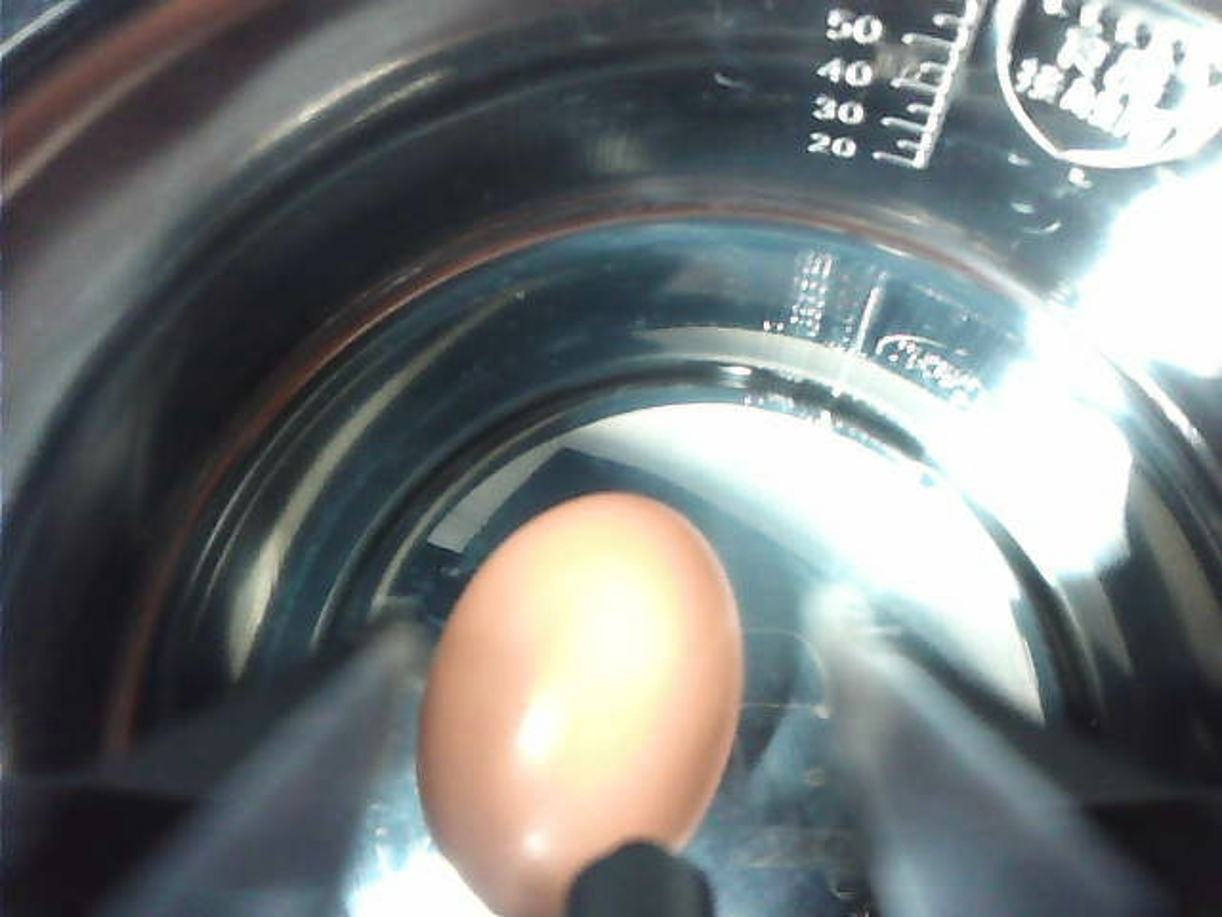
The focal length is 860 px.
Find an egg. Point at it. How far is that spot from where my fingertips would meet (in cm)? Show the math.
Where the fingertips would meet: at (625, 621), depth ≈ 13.4 cm
Egg: at (579, 696), depth ≈ 10.1 cm
Ahead = object depth - fingertip depth = 10.1 - 13.4 = -3.3 cm
Right of the fingertips ≈ -0.5 cm
Down from the fingertips ≈ 0.2 cm
Total distance = √(ahead² + right² + down²) = √((-3.3)² + (-0.5)² + 0.2²) = 3.3 cm
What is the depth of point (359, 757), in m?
0.112
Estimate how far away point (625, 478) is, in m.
0.171
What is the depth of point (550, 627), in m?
0.105
